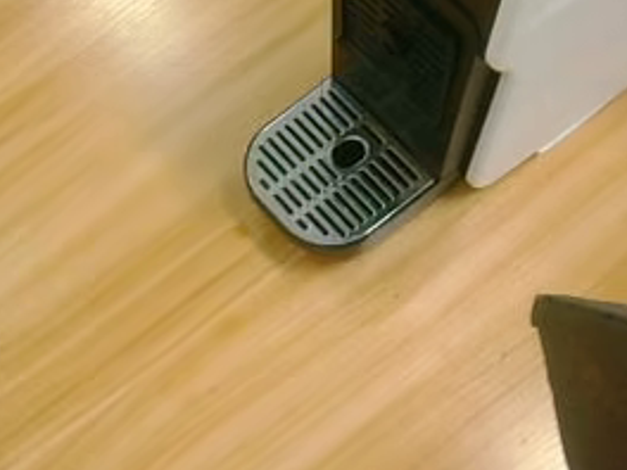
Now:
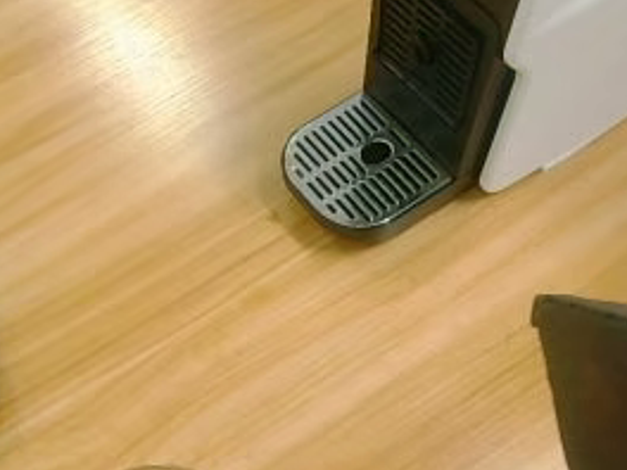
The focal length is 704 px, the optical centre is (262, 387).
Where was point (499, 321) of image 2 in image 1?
[495, 338]
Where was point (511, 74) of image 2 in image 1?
[495, 76]
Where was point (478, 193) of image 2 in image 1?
[465, 189]
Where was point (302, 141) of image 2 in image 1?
[266, 144]
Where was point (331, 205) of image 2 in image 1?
[301, 220]
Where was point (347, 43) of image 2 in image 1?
[314, 11]
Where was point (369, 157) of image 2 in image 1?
[341, 160]
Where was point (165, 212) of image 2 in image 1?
[122, 231]
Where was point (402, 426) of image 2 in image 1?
[392, 464]
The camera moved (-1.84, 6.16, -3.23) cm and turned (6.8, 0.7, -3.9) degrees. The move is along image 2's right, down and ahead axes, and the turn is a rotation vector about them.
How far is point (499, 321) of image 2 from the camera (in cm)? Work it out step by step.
Match in image 1: (495, 338)
Lens distortion: small
With the camera's turn undone = (495, 338) rotated by (-6.8, -0.7, 3.9) degrees = (485, 437)
Parallax in y = 437 − 321 = 116 px
Pixels from centre = 437 − 387 = 50 px
Depth = (focal length × move down − pixels from centre × move ahead) / parallax = (704 × 6.16 − 50 × (-3.23)) / 116 = (4336.64 − (-161.5)) / 116 = 4498.14 / 116 = 38.8 cm
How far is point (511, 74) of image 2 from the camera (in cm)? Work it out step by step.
Match in image 1: (495, 76)
Lens distortion: small
With the camera's turn undone = (495, 76) rotated by (-6.8, -0.7, 3.9) degrees = (493, 187)
Parallax in y = 187 − 74 = 113 px
Pixels from centre = 187 − 387 = -200 px
Depth = (focal length × move down − pixels from centre × move ahead) / parallax = (704 × 6.16 − (-200) × (-3.23)) / 113 = (4336.64 − 646) / 113 = 3690.64 / 113 = 32.7 cm
